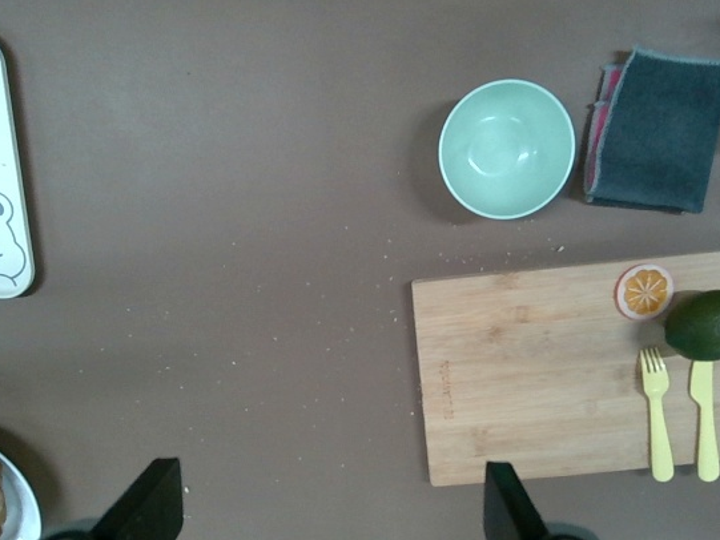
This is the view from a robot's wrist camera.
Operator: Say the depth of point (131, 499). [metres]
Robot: It's about 0.124 m away.
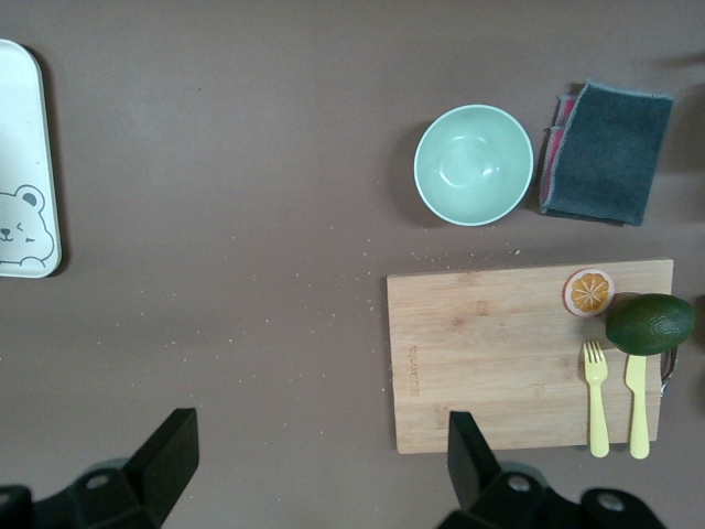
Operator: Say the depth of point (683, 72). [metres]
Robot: It's about 0.448 m away.
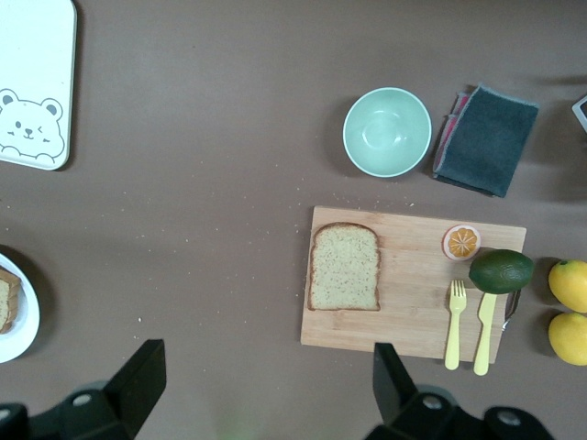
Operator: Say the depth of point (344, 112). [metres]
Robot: It's about 0.529 m away.
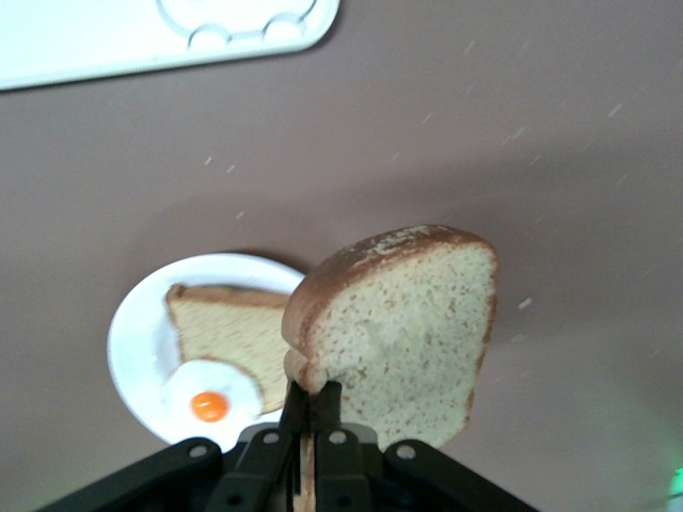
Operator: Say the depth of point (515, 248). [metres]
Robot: It's about 0.360 m away.
